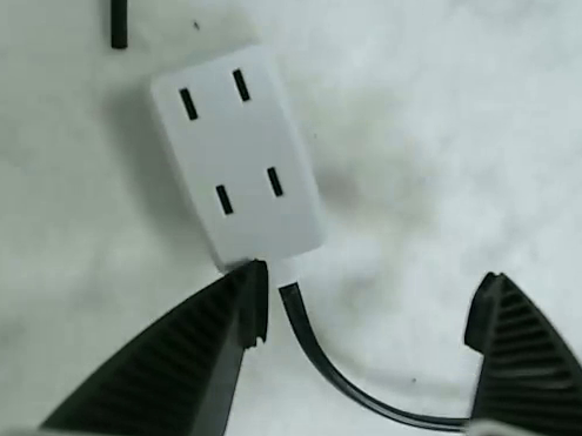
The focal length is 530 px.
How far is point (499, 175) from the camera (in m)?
0.140
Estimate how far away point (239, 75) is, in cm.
11.3
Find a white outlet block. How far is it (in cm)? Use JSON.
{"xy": [239, 155], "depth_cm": 11.6}
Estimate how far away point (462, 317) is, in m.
0.146
